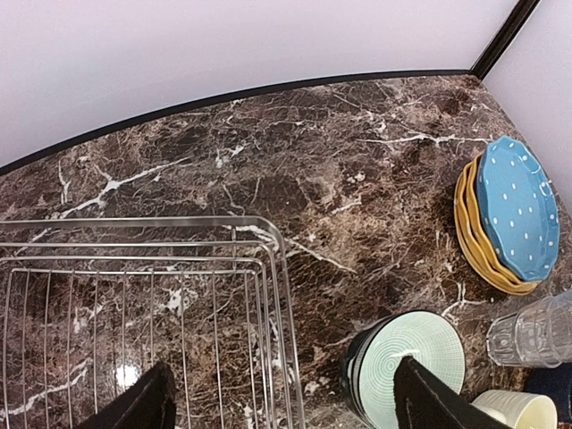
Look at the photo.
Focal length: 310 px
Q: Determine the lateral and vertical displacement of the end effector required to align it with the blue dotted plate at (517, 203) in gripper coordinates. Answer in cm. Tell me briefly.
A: Go 31.0 centimetres to the right and 2.8 centimetres down.
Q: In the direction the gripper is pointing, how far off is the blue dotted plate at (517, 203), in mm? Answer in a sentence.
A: Measured along the approach axis, the fingertips are short of the blue dotted plate at (517, 203) by 238 millimetres.
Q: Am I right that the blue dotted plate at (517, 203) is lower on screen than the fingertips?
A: No.
